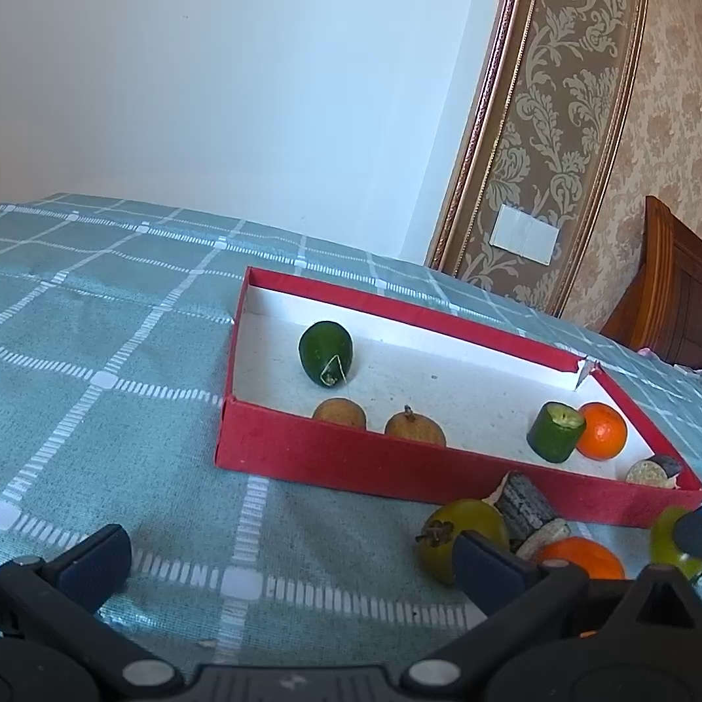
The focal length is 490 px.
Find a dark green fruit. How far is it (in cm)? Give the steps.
Location: (325, 347)
Opposite edges: (299, 354), (352, 354)
Size in pixels = 352 - 299 = 53 px
True size ~ 3.0 cm
Depth = focal length * true size / size in pixels = 490 * 3.0 / 53 = 27.7 cm
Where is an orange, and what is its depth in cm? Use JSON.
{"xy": [601, 441], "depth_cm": 28.2}
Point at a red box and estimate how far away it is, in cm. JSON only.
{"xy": [485, 380], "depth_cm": 34.9}
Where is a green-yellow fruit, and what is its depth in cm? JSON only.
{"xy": [460, 515], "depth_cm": 16.5}
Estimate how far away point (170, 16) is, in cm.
59.4
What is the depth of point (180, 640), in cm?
12.9
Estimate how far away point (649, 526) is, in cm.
23.5
